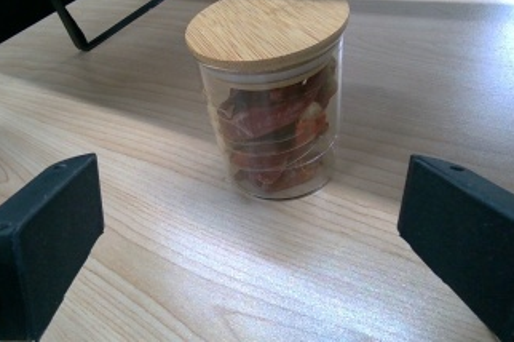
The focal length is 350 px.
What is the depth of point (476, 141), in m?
0.169
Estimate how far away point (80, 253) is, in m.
0.083
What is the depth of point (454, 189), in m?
0.076
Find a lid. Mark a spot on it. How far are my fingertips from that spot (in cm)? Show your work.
Where the fingertips would meet: pixel (247, 170), depth ≈ 11.2 cm
Lid: pixel (273, 26), depth ≈ 12.2 cm
Forward = object depth - fingertip depth = 12.2 - 11.2 = 1.0 cm
Right of the fingertips ≈ 1.0 cm
Down from the fingertips ≈ -5.0 cm
Distance = √(forward² + right² + down²) = √(1.0² + 1.0² + (-5.0)²) = 5.2 cm
